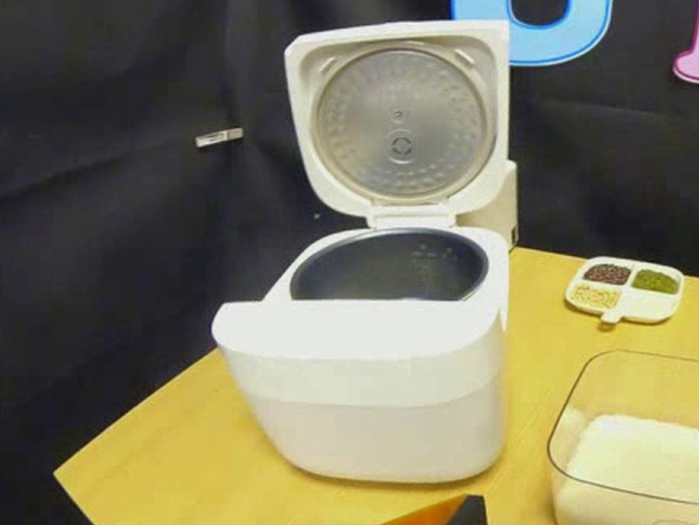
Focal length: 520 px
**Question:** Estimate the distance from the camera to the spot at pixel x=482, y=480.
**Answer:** ~40 cm

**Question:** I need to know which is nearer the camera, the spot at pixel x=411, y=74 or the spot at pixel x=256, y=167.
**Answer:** the spot at pixel x=411, y=74

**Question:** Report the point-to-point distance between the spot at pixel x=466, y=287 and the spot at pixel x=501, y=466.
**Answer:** ~22 cm

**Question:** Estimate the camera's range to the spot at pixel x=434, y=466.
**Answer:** ~38 cm

